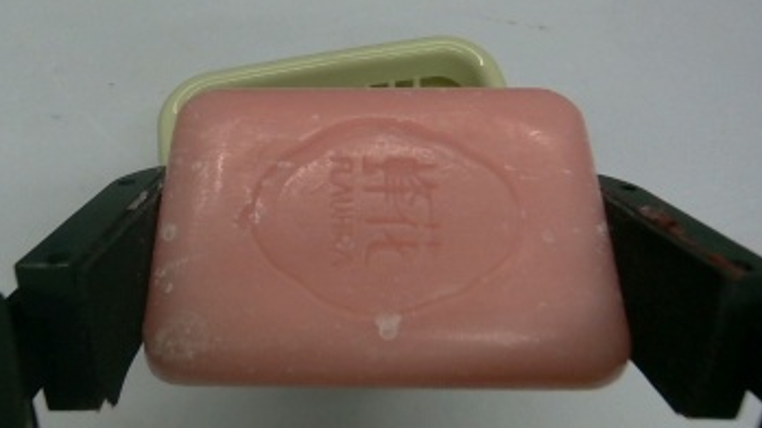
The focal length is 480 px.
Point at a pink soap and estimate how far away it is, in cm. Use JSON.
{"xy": [383, 256], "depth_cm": 7.4}
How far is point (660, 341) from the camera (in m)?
0.070
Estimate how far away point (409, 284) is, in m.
0.073
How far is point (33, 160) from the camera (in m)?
0.193
